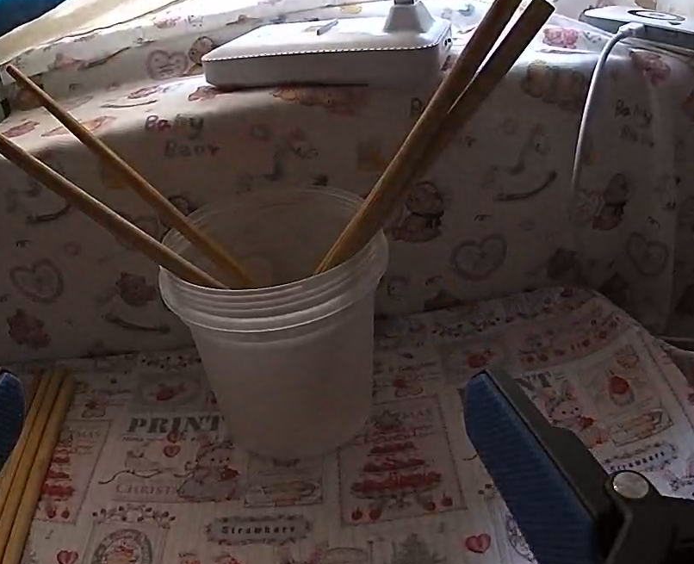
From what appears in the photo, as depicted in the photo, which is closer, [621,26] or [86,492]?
[86,492]

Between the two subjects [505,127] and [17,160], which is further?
[505,127]

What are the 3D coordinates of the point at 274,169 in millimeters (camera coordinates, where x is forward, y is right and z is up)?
(263, -37, 57)

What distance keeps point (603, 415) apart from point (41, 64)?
416mm

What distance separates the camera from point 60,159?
0.239 meters

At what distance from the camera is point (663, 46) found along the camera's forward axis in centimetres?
26.4

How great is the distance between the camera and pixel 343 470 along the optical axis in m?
0.238

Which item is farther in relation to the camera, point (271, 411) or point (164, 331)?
point (164, 331)

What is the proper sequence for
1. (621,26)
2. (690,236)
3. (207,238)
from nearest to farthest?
(207,238) → (621,26) → (690,236)

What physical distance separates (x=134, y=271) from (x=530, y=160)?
0.232 meters

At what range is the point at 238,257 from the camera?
26.4cm

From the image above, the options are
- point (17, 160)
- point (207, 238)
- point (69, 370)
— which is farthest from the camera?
point (69, 370)

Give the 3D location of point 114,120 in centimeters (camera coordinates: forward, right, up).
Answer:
(24.6, -12.0, 8.3)

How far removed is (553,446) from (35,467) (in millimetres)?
252

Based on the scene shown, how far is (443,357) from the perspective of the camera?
29.7 centimetres

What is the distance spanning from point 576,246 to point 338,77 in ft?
0.606

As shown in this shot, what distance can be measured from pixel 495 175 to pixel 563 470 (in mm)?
224

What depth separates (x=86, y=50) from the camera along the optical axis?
1.014ft

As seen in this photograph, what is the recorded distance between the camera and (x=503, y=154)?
0.901 feet

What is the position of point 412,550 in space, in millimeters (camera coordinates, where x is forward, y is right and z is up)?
(197, 31, -110)

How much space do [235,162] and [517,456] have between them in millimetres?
209

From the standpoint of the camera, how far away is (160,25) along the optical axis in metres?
0.311

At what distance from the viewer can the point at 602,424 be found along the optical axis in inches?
9.41
